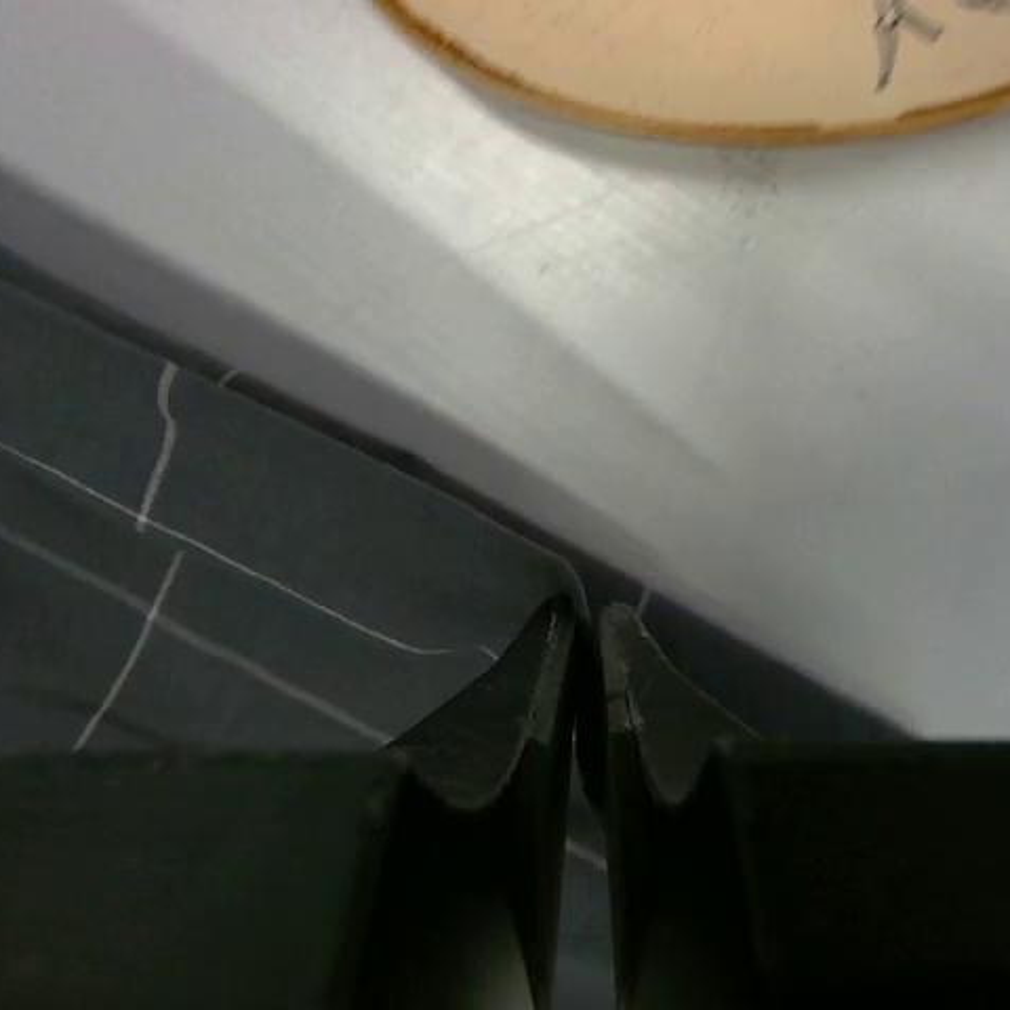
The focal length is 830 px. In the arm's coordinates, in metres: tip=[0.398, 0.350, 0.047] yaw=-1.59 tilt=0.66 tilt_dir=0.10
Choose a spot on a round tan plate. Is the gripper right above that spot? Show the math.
Round tan plate: at (758, 53)
Going straight down, the gripper lands at: (601, 565)
Gap right in the image ≈ 0.030 m
Gap up in the image ≈ 0.099 m
Image right, in the arm's axes = (cos(yaw), sin(yaw)) = (cos(-1.59), sin(-1.59)) = (-0.019, -1.000)
Image up, in the arm's axes = (-sin(yaw), cos(yaw)) = (1.000, -0.019)
Move = gap right * image right + gap up * image up = 0.030 * (-0.019, -1.000) + 0.099 * (1.000, -0.019) = (0.098, -0.032) m
Target = tip + move = (0.398, 0.350) + (0.098, -0.032) = (0.496, 0.318) m
Distance to move = sqrt(0.098^2 + (-0.032)^2) = 0.103 m
Lined up (within 0.02 m)? 0.103 >= 0.02, so no
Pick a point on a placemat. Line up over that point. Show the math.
Placemat: at (169, 548)
Going straight down, the gripper lands at: (601, 565)
Gap right in the image ≈ -0.098 m
Gap up in the image ≈ 0.003 m
Image right, in the arm's axes = (cos(yaw), sin(yaw)) = (cos(-1.59), sin(-1.59)) = (-0.019, -1.000)
Image up, in the arm's axes = (-sin(yaw), cos(yaw)) = (1.000, -0.019)
Move = gap right * image right + gap up * image up = -0.098 * (-0.019, -1.000) + 0.003 * (1.000, -0.019) = (0.005, 0.098) m
Target = tip + move = (0.398, 0.350) + (0.005, 0.098) = (0.403, 0.448) m
Distance to move = sqrt(0.005^2 + 0.098^2) = 0.098 m
Lined up before the move (within 0.02 m)? 0.098 >= 0.02, so no
